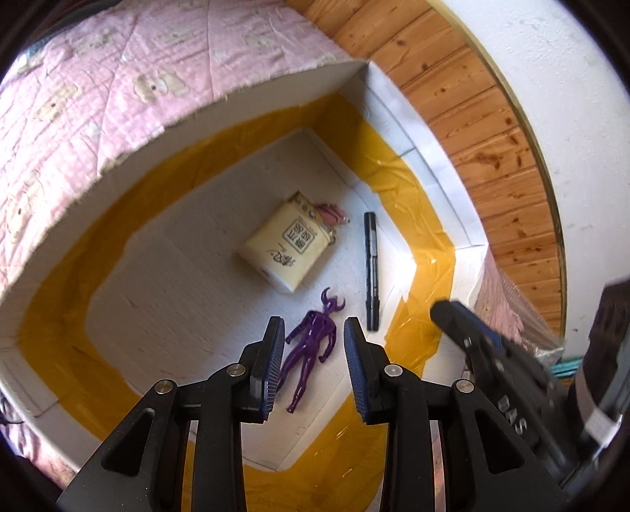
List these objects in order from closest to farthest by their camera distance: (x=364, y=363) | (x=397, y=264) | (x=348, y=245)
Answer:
(x=364, y=363)
(x=348, y=245)
(x=397, y=264)

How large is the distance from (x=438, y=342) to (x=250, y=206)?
0.202 m

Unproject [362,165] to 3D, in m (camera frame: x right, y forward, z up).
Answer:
(0.054, 0.243, 0.103)

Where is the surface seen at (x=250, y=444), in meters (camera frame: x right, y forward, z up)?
(-0.055, 0.168, -0.164)

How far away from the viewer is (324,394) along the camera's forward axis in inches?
8.47

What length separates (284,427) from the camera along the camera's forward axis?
0.188 meters

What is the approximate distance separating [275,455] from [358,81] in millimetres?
356

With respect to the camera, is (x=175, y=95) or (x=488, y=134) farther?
(x=488, y=134)

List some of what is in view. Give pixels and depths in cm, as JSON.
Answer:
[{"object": "white foam box", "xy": [393, 102], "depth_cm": 17.2}, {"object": "cream packet", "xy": [285, 245], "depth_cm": 19.1}, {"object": "pink binder clip", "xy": [332, 212], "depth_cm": 24.9}, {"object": "black marker", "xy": [370, 268], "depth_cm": 26.0}]

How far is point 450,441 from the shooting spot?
0.164 feet

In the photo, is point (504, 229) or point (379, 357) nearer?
point (379, 357)

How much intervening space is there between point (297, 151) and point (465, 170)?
41.2 centimetres

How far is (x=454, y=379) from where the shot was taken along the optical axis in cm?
14.4

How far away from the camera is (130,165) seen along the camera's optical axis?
6.4 cm

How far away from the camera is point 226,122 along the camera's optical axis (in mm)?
101

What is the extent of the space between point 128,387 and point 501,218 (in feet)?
2.330

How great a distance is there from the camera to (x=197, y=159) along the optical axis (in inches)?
4.47

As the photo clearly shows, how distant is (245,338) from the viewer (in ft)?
0.615
